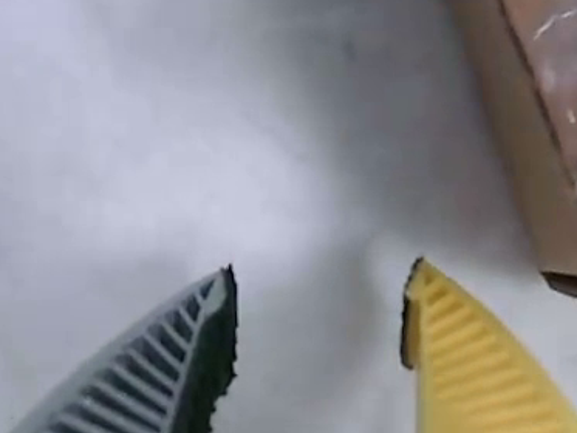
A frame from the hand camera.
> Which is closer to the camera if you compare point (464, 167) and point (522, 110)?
Point (522, 110).
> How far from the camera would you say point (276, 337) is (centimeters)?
15.5 cm.
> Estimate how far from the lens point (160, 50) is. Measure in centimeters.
16.7 cm.
